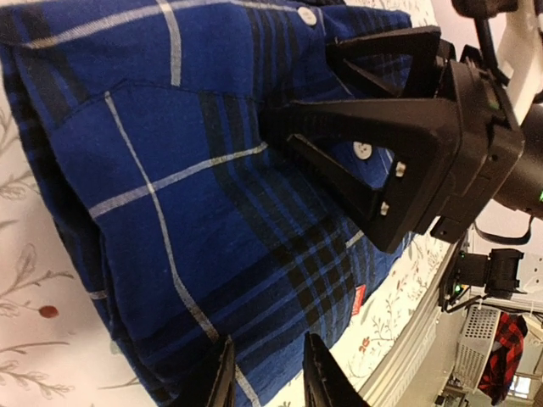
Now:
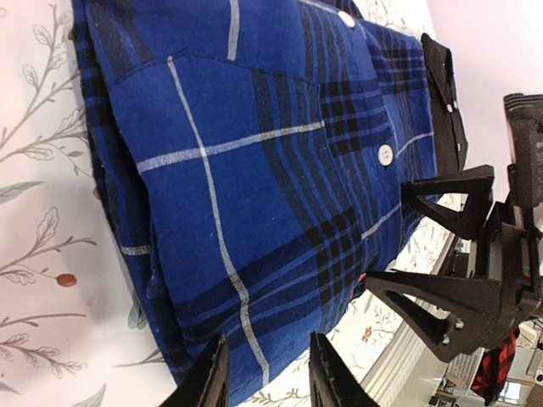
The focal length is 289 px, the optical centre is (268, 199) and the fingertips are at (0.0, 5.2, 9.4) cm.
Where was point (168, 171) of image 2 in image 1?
[121, 213]
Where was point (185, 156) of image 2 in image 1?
[135, 195]
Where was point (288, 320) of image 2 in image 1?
[273, 348]
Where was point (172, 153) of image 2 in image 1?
[122, 194]
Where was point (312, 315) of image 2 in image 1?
[300, 338]
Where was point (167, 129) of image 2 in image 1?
[113, 169]
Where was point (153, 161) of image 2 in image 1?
[104, 204]
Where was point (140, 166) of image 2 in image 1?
[92, 211]
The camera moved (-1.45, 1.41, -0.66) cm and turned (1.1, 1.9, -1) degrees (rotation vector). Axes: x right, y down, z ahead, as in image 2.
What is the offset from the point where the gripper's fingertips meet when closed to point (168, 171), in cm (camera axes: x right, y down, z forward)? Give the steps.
In image 1: (121, 213)
Lens distortion: too large to triangulate
Estimated depth ~ 8.6 cm
Right of the camera = (x - centre x) * depth / focal length = (168 - 268) * 8.6 / 289 = -3.0 cm
Down from the camera = (y - centre y) * depth / focal length = (171 - 199) * 8.6 / 289 = -0.8 cm
Offset = (right, down, depth) - fingertips = (-3.0, -0.8, 8.6) - (0.0, 5.2, 9.4) = (-3.0, -6.0, -0.8) cm
Between the fingers? no
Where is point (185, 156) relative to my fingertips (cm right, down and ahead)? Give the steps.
In image 1: (135, 195)
Lens distortion: too large to triangulate
Estimated depth ~ 9.1 cm
Right of the camera = (x - centre x) * depth / focal length = (185 - 268) * 9.1 / 289 = -2.6 cm
Down from the camera = (y - centre y) * depth / focal length = (156 - 199) * 9.1 / 289 = -1.4 cm
Offset = (right, down, depth) - fingertips = (-2.6, -1.4, 9.1) - (0.0, 5.2, 9.4) = (-2.6, -6.6, -0.3) cm
Between the fingers? no
